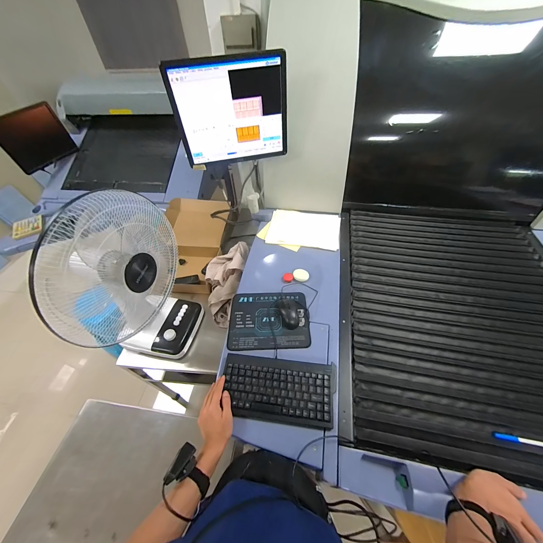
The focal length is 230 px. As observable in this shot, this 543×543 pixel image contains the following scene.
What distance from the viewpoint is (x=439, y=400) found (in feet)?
1.991

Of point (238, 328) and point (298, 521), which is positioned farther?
point (238, 328)

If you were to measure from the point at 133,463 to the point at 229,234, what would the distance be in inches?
53.07

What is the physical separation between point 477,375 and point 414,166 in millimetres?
1272

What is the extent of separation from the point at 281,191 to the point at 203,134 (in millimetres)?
403

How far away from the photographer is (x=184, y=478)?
46.0 centimetres

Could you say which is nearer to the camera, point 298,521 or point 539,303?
point 298,521

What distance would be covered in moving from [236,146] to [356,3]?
61.8 centimetres

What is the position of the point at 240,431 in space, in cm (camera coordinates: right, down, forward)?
(-7.4, 38.5, 56.6)

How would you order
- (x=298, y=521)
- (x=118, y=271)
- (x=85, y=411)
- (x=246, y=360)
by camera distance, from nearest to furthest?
(x=298, y=521) < (x=246, y=360) < (x=118, y=271) < (x=85, y=411)

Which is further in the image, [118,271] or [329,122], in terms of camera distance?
[329,122]

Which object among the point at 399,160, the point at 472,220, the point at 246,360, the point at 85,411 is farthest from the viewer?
the point at 399,160

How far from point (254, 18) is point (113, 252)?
4.859ft

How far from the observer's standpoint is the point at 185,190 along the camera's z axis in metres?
1.523

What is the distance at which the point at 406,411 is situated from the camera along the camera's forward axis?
1.969ft

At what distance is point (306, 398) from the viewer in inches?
23.43

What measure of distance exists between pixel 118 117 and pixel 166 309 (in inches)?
61.57

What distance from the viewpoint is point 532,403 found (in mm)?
592

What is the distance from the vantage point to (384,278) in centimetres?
86.5

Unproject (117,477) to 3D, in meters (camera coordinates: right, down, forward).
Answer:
(-0.484, 0.649, 0.737)

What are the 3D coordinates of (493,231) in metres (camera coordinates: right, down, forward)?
(0.964, -0.174, 1.019)

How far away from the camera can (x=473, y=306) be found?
2.626 feet

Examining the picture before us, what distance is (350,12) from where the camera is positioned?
2.636 feet
